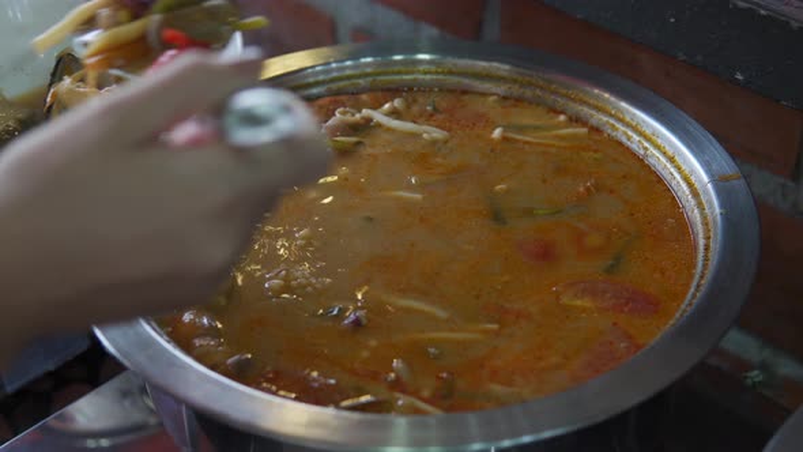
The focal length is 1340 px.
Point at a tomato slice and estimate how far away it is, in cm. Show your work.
Pixel: (607, 297)
Edges: (553, 289), (659, 305)
Apparent span = √((659 - 553)² + (305 - 289)²) = 107 px
True span ≈ 5.5 cm
Depth = focal length · true span / apparent span = 1340 · 5.5 / 107 = 68.9 cm
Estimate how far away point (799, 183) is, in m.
0.84
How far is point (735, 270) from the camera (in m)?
0.64
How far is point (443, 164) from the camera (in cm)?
78.7
